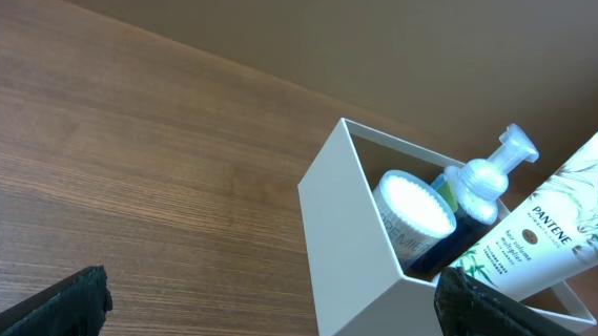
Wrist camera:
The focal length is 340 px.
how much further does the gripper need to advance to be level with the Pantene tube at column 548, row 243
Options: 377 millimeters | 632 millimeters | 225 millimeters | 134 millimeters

134 millimeters

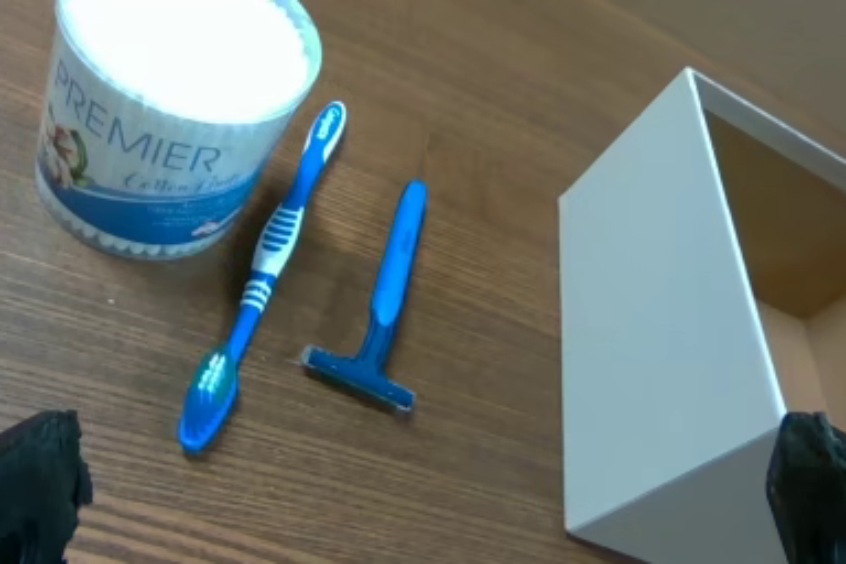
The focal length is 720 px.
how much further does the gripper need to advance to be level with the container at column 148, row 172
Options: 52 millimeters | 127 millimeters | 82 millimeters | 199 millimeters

127 millimeters

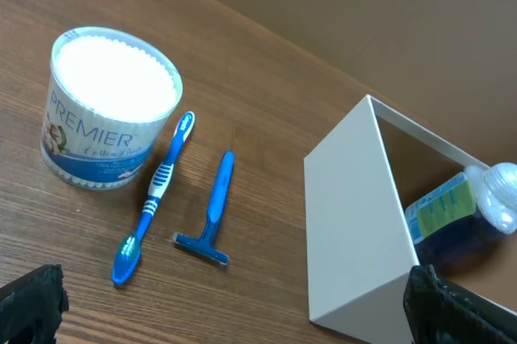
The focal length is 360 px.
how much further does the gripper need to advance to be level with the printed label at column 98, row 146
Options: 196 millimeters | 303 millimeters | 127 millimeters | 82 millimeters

127 millimeters

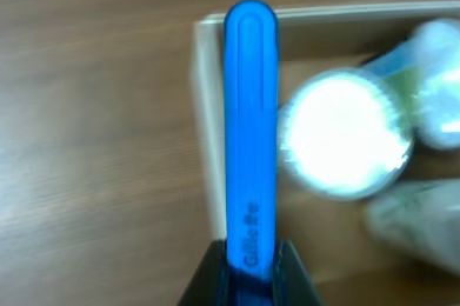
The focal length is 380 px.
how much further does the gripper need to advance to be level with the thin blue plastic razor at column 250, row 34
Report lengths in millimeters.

5 millimeters

